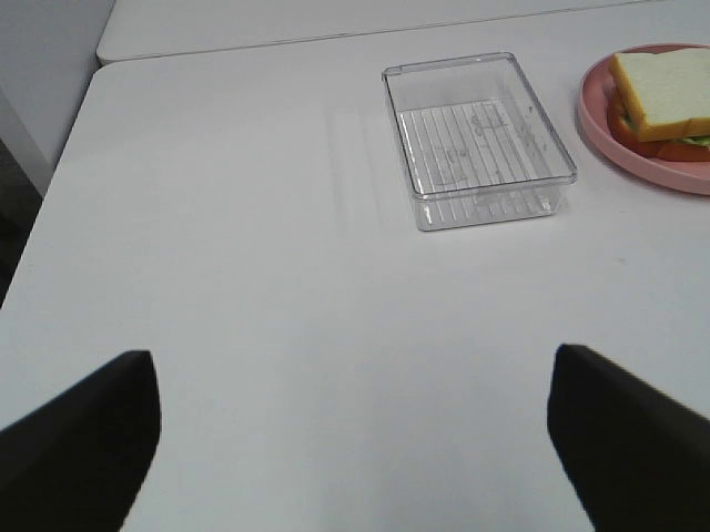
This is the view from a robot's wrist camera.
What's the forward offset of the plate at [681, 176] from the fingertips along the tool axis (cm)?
34.6
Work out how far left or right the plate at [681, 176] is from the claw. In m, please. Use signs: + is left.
-0.280
